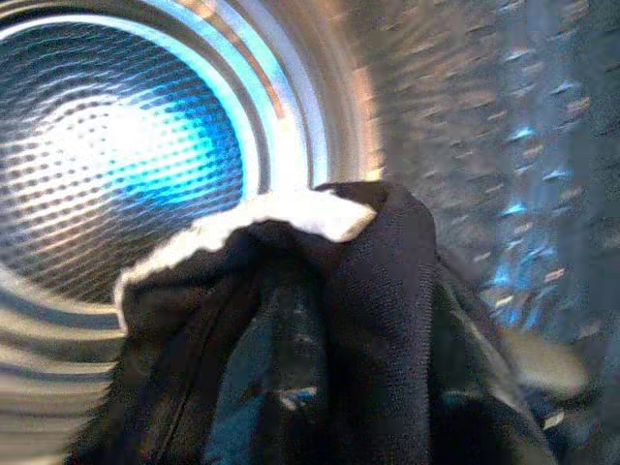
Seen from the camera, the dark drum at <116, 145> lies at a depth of 442 millimeters.
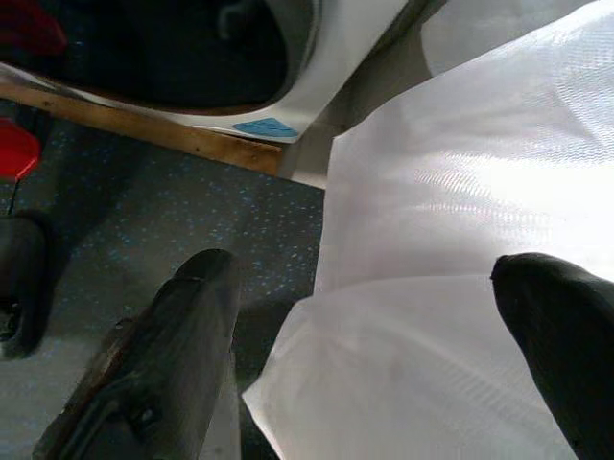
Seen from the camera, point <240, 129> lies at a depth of 617 millimeters.
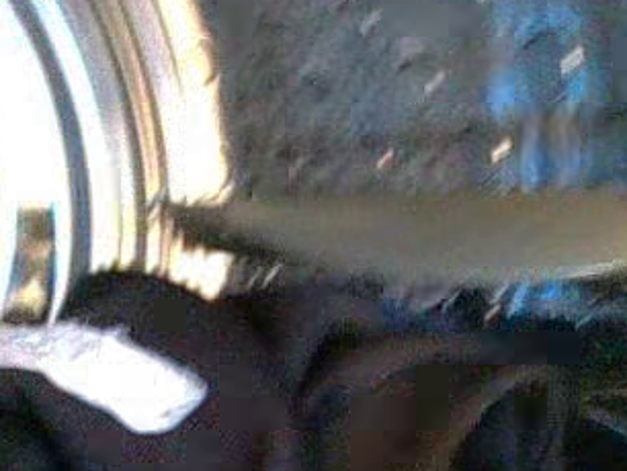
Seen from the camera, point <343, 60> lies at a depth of 426 millimeters.
